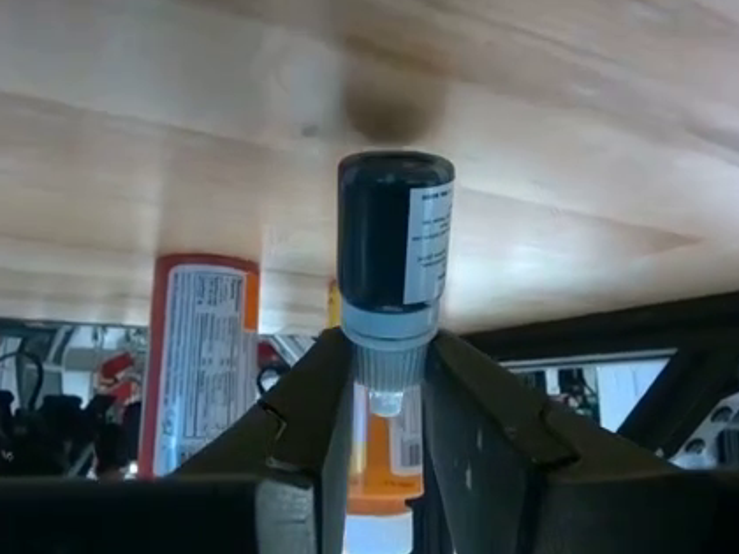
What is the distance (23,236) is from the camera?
6.21 inches

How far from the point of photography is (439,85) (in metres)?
0.084

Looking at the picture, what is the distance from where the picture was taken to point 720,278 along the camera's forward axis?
0.208 meters

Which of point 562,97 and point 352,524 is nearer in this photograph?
point 562,97

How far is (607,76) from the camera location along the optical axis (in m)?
0.082

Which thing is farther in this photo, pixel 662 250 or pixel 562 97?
pixel 662 250

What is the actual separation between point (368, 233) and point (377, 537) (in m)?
0.140

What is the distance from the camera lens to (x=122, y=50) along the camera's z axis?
0.075 metres

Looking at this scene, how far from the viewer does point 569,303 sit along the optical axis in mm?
259

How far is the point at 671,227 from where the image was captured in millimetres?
151

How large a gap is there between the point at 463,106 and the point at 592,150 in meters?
0.030

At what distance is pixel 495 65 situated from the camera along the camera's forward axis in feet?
0.261

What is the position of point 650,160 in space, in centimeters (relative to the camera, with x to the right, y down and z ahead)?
(5.3, -2.2, 11.0)

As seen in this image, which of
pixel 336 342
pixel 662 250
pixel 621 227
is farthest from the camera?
pixel 662 250

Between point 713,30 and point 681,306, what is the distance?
0.204 m

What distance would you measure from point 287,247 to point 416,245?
0.267ft

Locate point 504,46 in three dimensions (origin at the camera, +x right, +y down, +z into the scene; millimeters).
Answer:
(18, -30, 75)

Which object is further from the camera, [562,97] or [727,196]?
[727,196]

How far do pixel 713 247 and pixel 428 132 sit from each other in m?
0.116

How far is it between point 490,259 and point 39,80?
13.6 centimetres

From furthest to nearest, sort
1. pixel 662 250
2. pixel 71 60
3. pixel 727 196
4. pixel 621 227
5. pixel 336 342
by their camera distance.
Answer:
pixel 662 250 → pixel 621 227 → pixel 727 196 → pixel 336 342 → pixel 71 60

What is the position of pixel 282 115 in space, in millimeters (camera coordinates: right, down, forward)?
(-14, -26, 92)

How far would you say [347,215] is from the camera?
0.307 ft
